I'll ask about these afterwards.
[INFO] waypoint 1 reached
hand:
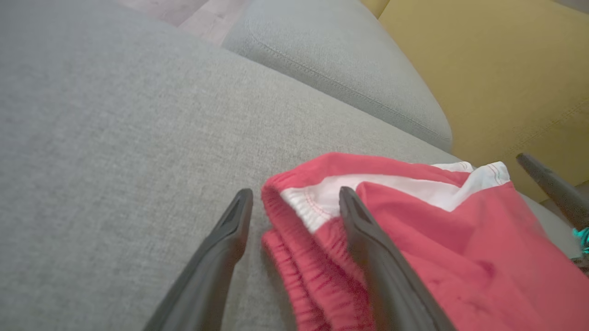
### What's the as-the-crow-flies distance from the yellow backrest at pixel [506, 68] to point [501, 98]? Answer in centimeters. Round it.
Best guess: 8cm.

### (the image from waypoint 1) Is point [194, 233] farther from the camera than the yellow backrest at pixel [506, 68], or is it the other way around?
The yellow backrest at pixel [506, 68] sits farther back.

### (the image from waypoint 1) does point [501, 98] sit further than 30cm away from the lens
yes

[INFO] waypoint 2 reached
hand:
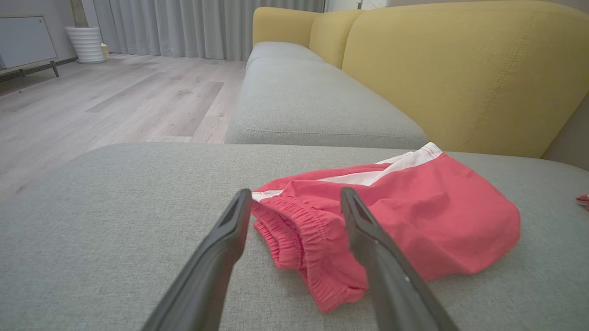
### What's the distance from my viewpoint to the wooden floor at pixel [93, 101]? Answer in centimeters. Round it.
Estimated at 148cm.

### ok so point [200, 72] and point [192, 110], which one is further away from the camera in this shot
It would be point [200, 72].

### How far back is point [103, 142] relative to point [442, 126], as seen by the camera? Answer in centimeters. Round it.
Point [103, 142] is 42cm farther back.

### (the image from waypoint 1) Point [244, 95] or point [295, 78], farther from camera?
Point [295, 78] is more distant.

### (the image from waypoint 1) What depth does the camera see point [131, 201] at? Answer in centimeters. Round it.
Maybe 10cm.

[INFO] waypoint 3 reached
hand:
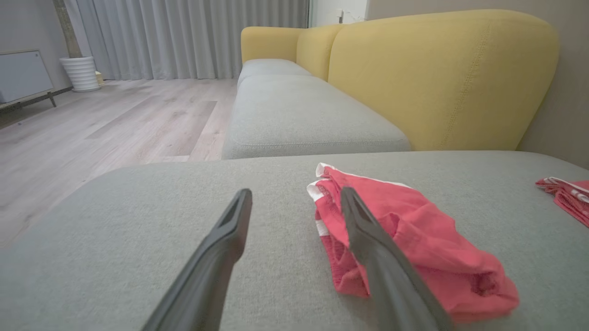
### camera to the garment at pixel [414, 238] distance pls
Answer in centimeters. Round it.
It's roughly 15cm from the lens.

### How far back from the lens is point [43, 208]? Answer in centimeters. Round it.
The depth is 82cm.

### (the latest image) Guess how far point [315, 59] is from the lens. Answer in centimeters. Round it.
Depth: 175cm.

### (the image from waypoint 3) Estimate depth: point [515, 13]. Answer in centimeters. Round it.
51cm from the camera.

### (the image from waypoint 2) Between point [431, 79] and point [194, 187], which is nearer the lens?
It looks like point [194, 187] is nearer.

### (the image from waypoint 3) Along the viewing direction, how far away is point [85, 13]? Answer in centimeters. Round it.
The depth is 276cm.

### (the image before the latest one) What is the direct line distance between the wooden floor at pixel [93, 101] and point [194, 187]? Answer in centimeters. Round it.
Just about 183cm.

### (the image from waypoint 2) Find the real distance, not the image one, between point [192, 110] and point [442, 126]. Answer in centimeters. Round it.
Roughly 144cm in a straight line.

